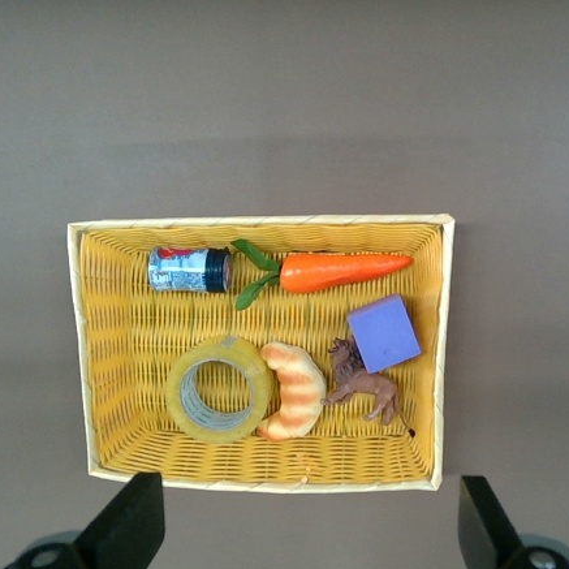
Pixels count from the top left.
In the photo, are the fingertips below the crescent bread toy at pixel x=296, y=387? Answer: Yes.
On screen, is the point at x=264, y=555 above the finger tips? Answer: No.
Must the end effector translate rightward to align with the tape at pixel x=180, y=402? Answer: No.
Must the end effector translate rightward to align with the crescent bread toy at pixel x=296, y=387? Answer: No.
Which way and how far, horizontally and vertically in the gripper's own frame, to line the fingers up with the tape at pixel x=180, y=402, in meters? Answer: Left 0.169 m and down 0.091 m.
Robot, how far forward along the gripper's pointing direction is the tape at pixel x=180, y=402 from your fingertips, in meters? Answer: 0.375 m.
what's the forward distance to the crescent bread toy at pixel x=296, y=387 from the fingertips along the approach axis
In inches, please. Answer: 15.1 in.
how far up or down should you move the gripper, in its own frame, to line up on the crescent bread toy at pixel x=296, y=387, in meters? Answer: Down 0.076 m.
